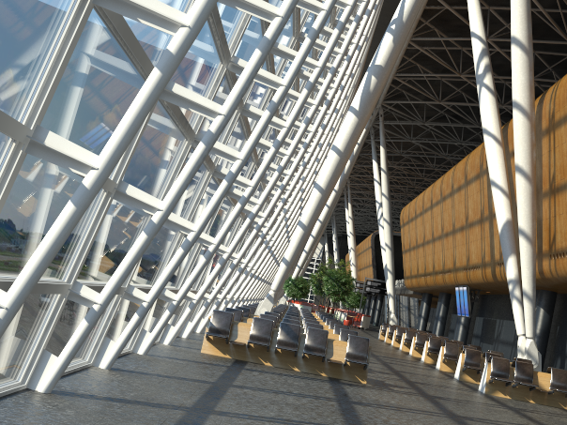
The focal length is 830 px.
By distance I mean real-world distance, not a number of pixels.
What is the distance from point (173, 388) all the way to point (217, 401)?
0.67 m

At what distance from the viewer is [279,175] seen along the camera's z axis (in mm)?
16453

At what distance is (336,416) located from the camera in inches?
412

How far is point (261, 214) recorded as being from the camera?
62.8 ft

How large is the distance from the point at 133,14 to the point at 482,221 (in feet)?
85.5

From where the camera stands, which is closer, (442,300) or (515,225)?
(515,225)

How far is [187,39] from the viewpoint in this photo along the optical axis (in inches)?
222

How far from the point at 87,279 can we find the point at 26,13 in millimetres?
4513

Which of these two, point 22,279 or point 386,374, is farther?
point 386,374

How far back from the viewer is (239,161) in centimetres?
1100

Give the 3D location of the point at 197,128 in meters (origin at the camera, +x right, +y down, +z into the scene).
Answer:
(-1.15, -1.12, 11.12)

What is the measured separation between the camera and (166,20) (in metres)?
5.71

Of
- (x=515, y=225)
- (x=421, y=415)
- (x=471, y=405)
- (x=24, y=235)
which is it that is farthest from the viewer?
(x=515, y=225)

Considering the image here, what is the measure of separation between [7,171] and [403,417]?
305 inches

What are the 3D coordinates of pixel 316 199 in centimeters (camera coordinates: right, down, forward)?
(92, -35, 2331)

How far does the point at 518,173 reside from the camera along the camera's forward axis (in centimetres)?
2303

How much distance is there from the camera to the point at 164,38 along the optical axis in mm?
8073

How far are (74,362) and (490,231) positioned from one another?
70.4 feet

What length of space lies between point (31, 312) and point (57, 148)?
2.50 metres

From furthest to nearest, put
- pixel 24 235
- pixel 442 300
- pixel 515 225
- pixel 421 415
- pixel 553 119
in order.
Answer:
pixel 442 300
pixel 515 225
pixel 553 119
pixel 421 415
pixel 24 235

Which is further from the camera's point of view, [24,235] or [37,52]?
[24,235]

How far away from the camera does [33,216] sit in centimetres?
655

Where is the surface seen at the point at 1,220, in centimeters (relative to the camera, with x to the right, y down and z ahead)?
(-205, 5, 593)
